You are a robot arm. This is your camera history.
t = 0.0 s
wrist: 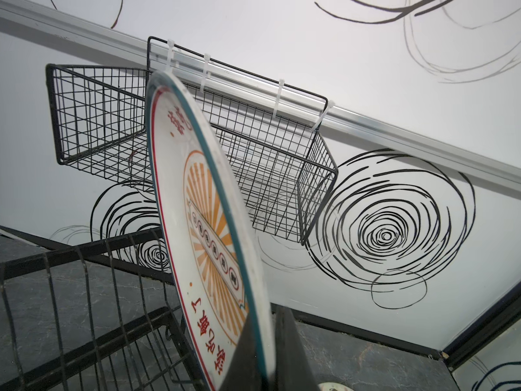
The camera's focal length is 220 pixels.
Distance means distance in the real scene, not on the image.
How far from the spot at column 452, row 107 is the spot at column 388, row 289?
It comes to 36.5 cm.
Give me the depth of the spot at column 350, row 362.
It's about 45.2 cm away.
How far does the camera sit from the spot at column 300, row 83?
Somewhere near 33.1 cm.
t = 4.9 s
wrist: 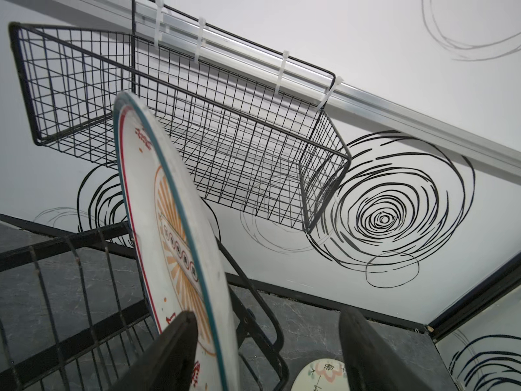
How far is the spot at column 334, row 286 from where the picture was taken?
Close to 54.1 cm.
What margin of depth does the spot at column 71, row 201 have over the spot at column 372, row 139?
12.0 cm.
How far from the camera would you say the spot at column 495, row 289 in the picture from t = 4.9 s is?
Roughly 46.5 cm from the viewpoint.
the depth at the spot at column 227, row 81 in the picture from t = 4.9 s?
30.9 cm, roughly.
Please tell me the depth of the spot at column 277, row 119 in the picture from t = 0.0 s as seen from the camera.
It's 33.5 cm away.
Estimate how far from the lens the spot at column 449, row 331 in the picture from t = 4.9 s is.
54.8 cm from the camera.
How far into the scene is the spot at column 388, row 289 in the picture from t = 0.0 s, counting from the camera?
Roughly 49.0 cm from the viewpoint.
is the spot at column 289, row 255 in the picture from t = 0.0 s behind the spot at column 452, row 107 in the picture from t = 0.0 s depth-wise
yep
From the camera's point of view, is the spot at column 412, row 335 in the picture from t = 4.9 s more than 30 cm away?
yep
